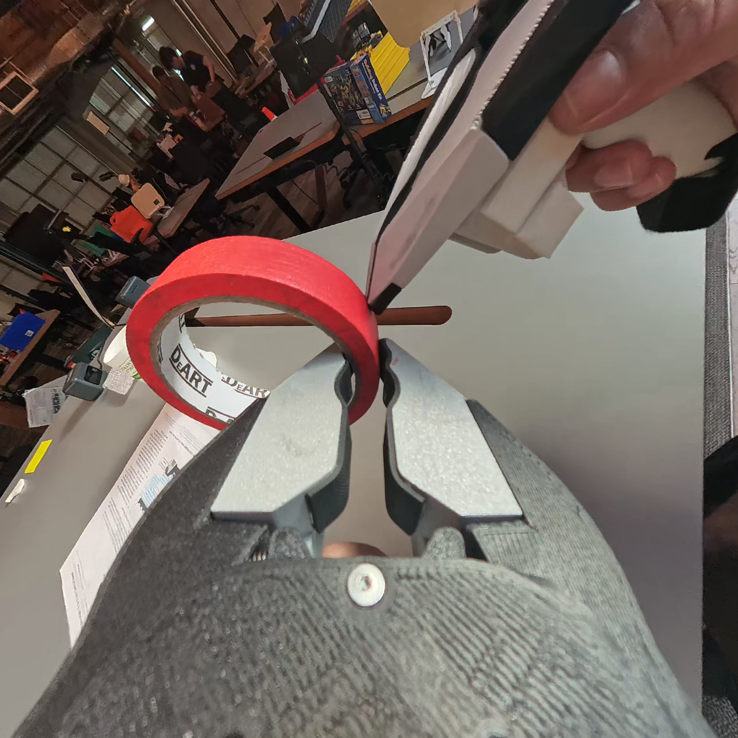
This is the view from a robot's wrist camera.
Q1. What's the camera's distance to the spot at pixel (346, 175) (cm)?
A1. About 276.1 cm.

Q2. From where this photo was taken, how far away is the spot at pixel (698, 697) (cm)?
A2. About 12.1 cm.

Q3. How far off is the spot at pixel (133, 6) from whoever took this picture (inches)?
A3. 196.2 in.

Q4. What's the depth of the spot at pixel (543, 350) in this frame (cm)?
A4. Maybe 21.4 cm.

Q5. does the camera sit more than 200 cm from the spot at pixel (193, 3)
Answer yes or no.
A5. yes

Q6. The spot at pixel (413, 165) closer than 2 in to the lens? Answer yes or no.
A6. no

